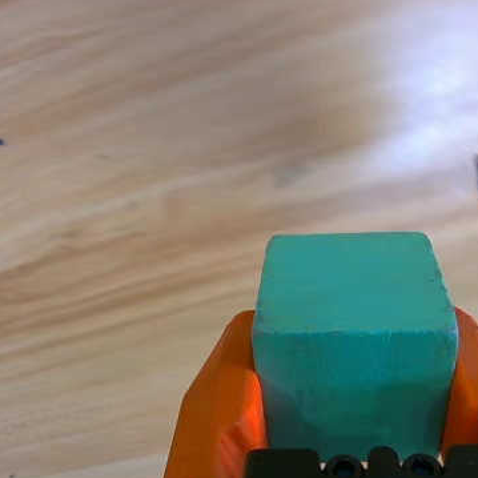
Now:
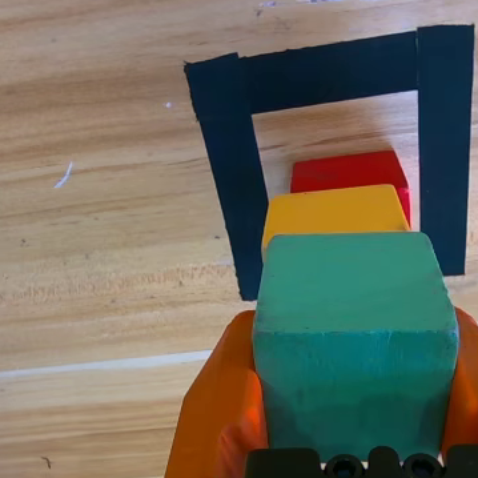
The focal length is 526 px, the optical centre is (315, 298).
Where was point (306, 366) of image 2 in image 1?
moved
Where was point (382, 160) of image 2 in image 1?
out of view
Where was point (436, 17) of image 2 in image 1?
out of view
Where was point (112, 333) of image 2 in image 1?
hidden
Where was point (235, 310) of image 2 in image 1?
out of view
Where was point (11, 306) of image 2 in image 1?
hidden
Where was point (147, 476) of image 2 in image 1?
out of view
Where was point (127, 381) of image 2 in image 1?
hidden
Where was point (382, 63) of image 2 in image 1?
out of view
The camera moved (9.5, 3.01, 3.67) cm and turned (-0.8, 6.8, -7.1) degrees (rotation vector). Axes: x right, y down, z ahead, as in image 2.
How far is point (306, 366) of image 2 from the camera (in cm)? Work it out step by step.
In image 1: it moved, so can't triangulate
Estimated depth ≈ 10.9 cm
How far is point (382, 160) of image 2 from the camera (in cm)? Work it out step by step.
In image 1: out of view, so can't triangulate
Estimated depth ≈ 19.6 cm
